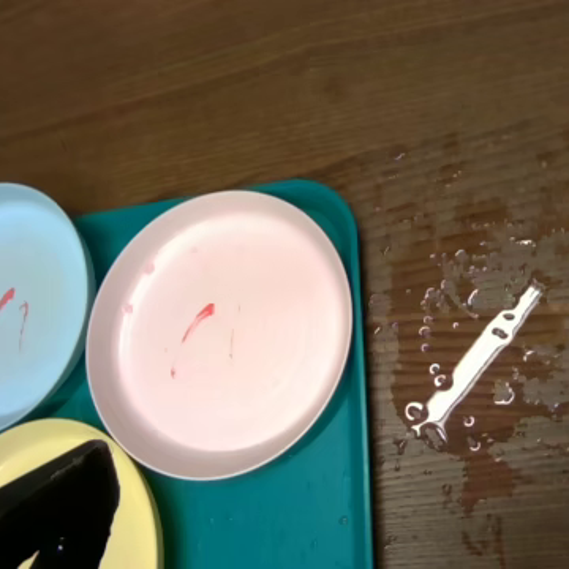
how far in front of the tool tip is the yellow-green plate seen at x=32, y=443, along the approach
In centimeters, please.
About 19.4 cm

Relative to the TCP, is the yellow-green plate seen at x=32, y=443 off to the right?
No

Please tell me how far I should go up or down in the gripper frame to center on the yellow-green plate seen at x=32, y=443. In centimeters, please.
Down by 17.1 cm

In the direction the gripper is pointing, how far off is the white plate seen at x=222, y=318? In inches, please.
About 9.1 in

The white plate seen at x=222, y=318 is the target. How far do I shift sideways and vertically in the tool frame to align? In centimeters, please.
Left by 9.1 cm; down by 9.4 cm

